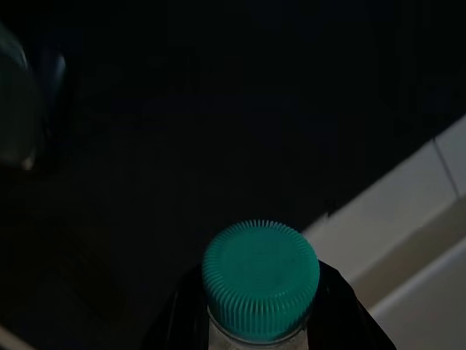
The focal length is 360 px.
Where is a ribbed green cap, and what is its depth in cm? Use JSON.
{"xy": [260, 266], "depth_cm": 8.6}
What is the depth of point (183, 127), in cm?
53.2
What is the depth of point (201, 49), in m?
0.505
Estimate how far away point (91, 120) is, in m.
0.510
